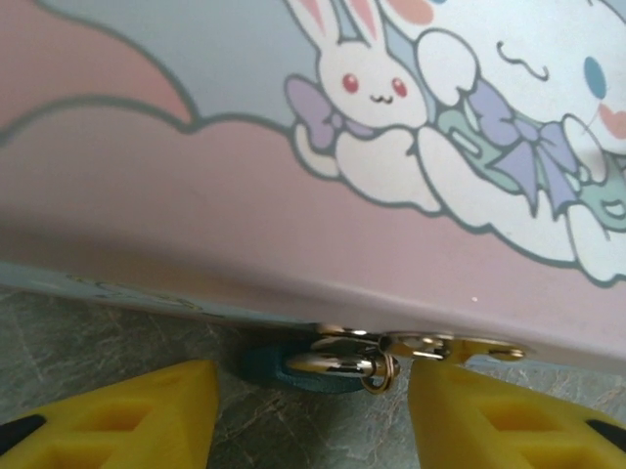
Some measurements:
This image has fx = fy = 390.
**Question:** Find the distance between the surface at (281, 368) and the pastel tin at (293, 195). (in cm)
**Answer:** 5.8 centimetres

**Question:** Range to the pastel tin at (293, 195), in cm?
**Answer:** 3.8 centimetres

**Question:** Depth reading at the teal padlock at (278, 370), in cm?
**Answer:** 8.6 centimetres

